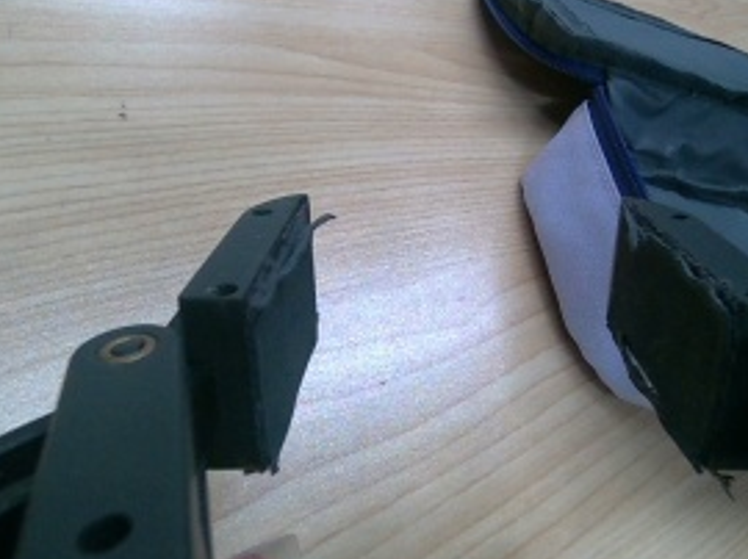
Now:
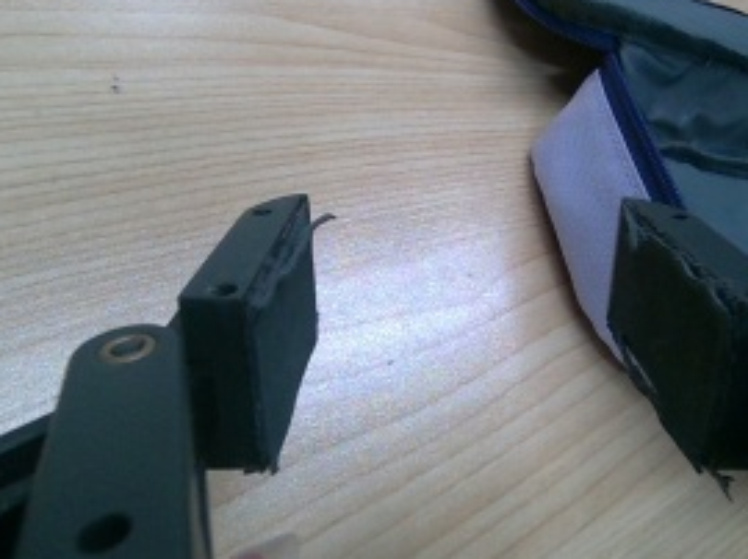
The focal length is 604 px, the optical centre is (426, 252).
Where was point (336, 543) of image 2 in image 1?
[328, 558]
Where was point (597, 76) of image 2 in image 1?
[585, 106]
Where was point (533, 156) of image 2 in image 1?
[523, 183]
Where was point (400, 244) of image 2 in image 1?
[394, 268]
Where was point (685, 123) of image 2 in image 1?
[671, 152]
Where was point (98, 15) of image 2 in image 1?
[107, 45]
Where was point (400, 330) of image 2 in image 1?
[393, 352]
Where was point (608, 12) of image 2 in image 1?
[596, 47]
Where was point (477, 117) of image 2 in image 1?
[470, 145]
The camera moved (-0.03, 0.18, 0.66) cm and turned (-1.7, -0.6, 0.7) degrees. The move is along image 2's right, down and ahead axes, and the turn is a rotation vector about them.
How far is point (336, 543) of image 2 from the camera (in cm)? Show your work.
Same point in image 1: (328, 558)
Lens distortion: small
Corrected for the turn = (328, 558) rotated by (1.7, 0.6, -0.7) degrees = (339, 536)
Shift in y = 536 - 543 = -7 px, too small to triangulate
Estimated depth ≈ 12.7 cm
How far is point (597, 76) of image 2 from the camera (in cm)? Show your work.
Same point in image 1: (585, 106)
Lens distortion: small
Corrected for the turn = (585, 106) rotated by (1.7, 0.6, -0.7) degrees = (591, 84)
Shift in y = 84 - 76 = 8 px, too small to triangulate
Estimated depth ≈ 20.4 cm
